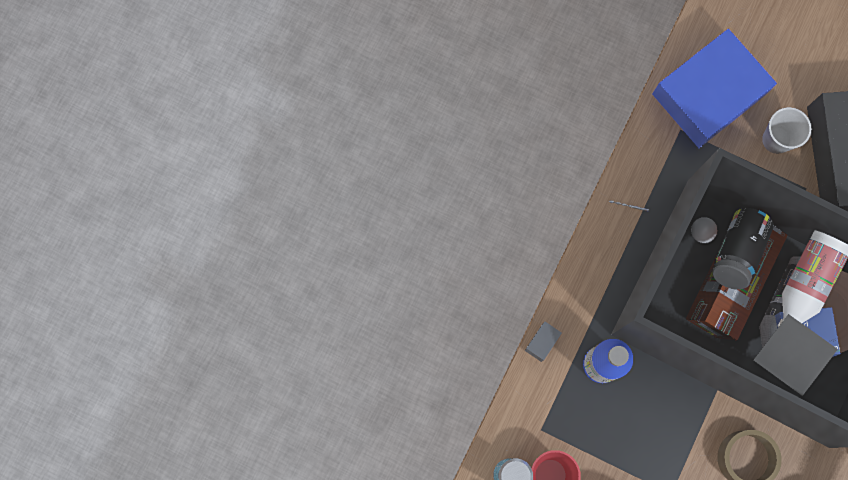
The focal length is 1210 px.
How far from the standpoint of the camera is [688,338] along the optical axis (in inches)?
79.45

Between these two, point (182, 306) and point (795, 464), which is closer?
point (795, 464)

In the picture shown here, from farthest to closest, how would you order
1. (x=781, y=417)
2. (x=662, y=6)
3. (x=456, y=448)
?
(x=662, y=6)
(x=456, y=448)
(x=781, y=417)

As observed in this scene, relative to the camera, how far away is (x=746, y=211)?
1.920 m

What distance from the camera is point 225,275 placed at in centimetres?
286.5

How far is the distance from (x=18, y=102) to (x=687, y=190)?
5.653 feet

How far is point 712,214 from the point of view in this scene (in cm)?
205.6

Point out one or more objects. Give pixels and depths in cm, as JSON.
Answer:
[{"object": "tile", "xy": [795, 354], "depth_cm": 185.4}, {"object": "bottle", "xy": [608, 361], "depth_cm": 186.2}]

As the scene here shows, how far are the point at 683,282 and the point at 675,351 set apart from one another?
19.7 cm

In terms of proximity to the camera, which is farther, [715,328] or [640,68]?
[640,68]

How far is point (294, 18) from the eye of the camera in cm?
298.0

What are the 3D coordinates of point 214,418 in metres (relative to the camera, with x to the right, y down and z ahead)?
(-0.486, 0.414, 2.806)

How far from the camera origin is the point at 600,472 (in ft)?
6.501

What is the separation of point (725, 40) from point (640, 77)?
0.913 m

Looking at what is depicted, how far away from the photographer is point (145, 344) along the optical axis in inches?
111.63

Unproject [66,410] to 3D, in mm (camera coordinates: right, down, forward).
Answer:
(-829, 396, 2807)

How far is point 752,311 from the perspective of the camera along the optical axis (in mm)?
2027

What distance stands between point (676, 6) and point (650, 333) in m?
1.388
